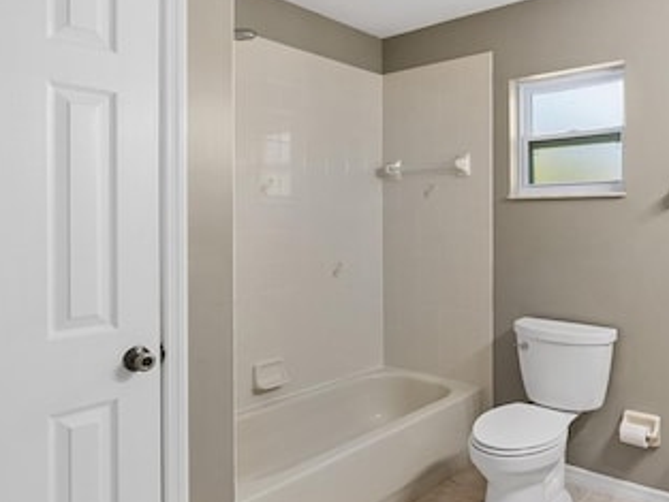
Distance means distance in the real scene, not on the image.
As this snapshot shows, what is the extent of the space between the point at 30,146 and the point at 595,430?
2.24 m

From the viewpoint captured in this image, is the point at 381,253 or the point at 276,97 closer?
the point at 276,97

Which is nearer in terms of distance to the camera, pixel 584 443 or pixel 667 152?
pixel 667 152

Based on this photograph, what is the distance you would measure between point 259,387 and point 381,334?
30.9 inches

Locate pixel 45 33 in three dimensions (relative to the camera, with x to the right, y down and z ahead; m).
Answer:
(-0.60, -0.49, 1.34)

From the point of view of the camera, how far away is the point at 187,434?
1569 mm

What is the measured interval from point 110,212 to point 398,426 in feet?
4.60

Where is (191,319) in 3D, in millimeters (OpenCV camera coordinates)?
(-354, 182, 1588)

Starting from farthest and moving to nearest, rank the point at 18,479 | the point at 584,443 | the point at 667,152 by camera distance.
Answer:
the point at 584,443 → the point at 667,152 → the point at 18,479

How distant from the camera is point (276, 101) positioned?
2.63m

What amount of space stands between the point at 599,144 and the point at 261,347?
6.15ft

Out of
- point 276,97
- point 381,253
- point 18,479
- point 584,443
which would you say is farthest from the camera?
point 381,253

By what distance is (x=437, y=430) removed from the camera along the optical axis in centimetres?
235

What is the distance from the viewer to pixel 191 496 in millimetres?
1609

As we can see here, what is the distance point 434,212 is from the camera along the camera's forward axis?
2.77 meters

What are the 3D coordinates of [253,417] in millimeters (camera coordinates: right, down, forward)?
(-309, 751, 2577)

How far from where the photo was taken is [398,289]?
9.86 feet

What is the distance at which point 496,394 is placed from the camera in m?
2.48

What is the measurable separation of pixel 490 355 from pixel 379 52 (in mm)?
1860

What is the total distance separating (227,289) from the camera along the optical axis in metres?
1.66

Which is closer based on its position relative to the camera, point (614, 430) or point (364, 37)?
point (614, 430)

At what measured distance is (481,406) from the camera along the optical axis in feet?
8.26

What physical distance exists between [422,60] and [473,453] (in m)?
2.04
